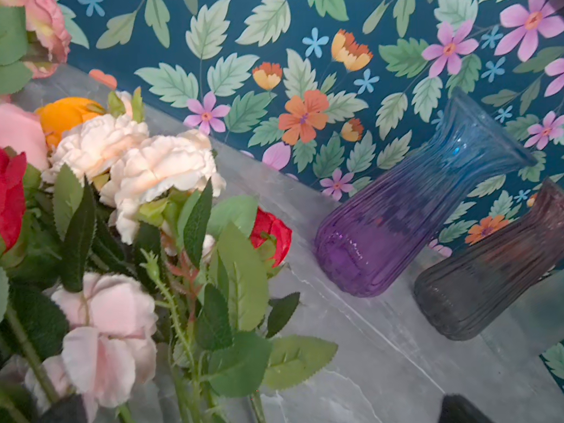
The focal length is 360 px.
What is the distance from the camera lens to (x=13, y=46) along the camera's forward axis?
9.98 inches

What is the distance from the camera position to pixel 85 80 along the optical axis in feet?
1.26

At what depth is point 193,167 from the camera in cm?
22.3

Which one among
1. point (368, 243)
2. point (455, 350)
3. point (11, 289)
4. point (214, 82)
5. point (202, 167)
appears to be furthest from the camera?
point (455, 350)

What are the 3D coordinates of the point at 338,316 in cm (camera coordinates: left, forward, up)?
(-5.8, 39.3, -10.6)

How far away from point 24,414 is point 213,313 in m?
0.09

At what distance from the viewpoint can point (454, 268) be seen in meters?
0.50

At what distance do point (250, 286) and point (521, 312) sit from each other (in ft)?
1.73

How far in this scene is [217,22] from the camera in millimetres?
425

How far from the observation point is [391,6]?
45.5 cm

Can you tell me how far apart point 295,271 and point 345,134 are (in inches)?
9.87

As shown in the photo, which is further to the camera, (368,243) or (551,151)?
(551,151)

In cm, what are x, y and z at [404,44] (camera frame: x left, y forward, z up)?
(-16.0, 48.9, 20.8)

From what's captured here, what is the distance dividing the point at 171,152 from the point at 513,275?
0.45 m

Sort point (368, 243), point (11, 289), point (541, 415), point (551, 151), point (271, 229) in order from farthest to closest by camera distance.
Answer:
1. point (551, 151)
2. point (541, 415)
3. point (368, 243)
4. point (271, 229)
5. point (11, 289)

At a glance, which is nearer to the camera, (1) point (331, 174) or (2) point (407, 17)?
(2) point (407, 17)

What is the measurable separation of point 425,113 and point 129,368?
0.53 meters

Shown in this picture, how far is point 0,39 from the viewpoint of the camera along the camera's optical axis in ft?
0.81

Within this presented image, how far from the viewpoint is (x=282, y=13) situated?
434 millimetres

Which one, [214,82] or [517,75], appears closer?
[214,82]

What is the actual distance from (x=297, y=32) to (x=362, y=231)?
24.3 cm

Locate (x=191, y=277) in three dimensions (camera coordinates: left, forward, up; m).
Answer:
(0.055, 0.213, -0.036)

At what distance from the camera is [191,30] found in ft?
1.39
